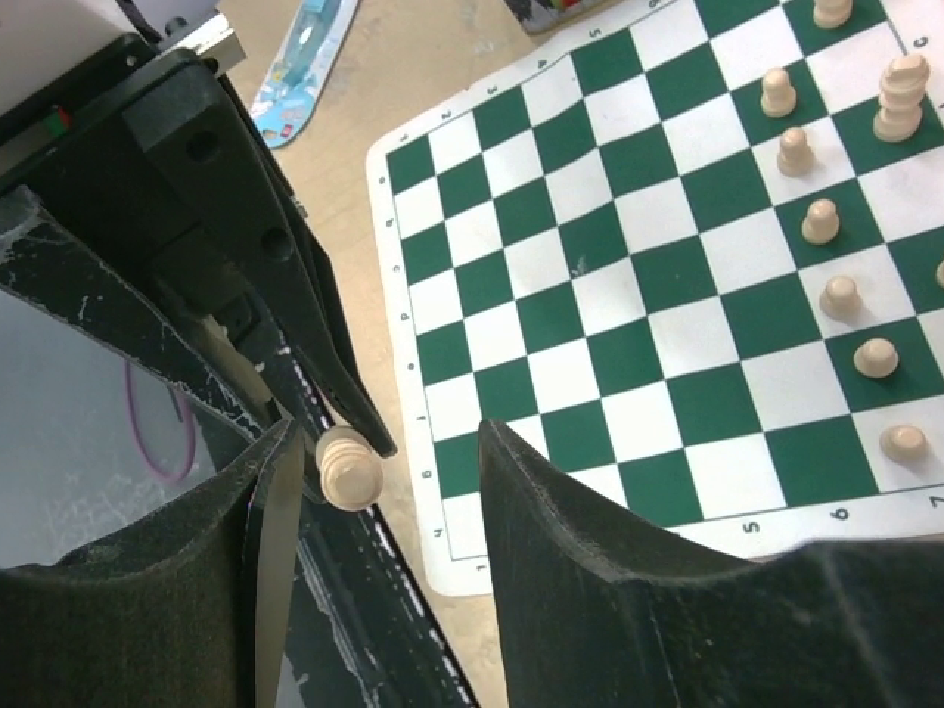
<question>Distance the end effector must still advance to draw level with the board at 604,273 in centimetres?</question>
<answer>19.1</answer>
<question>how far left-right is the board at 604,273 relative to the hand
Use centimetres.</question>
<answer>12.1 to the right</answer>
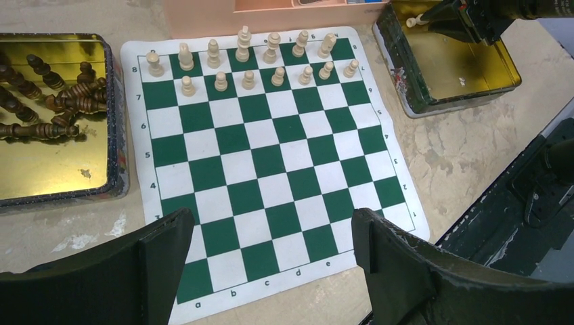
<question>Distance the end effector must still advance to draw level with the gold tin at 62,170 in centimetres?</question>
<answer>12.1</answer>
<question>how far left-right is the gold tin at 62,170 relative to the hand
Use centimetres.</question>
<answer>23.6 to the left</answer>
